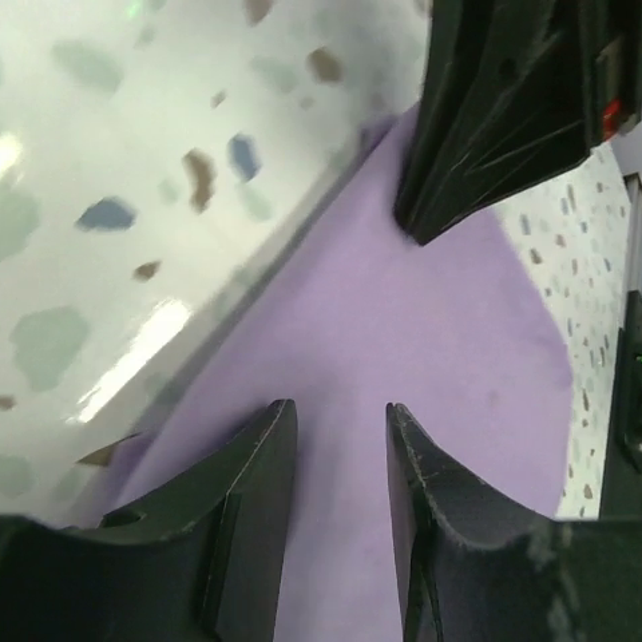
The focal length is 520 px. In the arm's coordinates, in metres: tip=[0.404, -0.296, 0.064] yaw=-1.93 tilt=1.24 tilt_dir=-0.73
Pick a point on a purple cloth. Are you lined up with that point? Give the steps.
Purple cloth: at (369, 320)
Where the gripper would land if it went straight down: (254, 417)
Error right in the picture ≈ 0.043 m
Error up in the picture ≈ 0.039 m
Picture right, in the arm's axes = (cos(yaw), sin(yaw)) = (cos(-1.93), sin(-1.93)) = (-0.352, -0.936)
Picture up, in the arm's axes = (-sin(yaw), cos(yaw)) = (0.936, -0.352)
Move = error right × picture right + error up × picture up = 0.043 × (-0.352, -0.936) + 0.039 × (0.936, -0.352) = (0.021, -0.054) m
New position = tip + move = (0.404, -0.296) + (0.021, -0.054) = (0.425, -0.350) m
Length of the move = √(0.021² + (-0.054)²) = 0.058 m
Lined up (within 0.02 m)? 0.058 ≥ 0.02, so no
